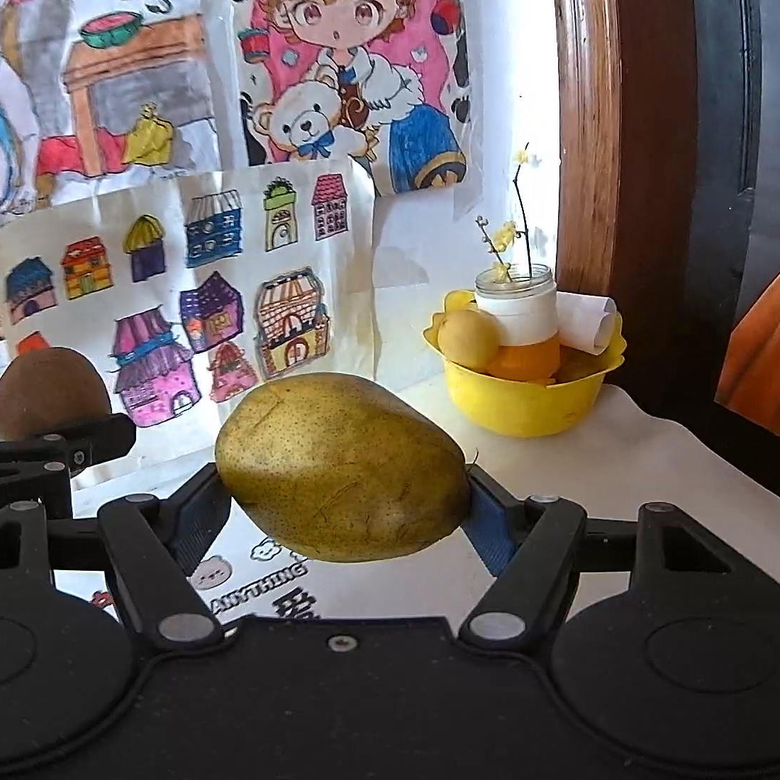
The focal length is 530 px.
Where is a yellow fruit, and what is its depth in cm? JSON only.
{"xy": [327, 461], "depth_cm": 11.5}
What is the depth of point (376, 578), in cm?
40.3
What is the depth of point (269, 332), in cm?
51.0
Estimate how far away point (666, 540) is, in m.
0.076
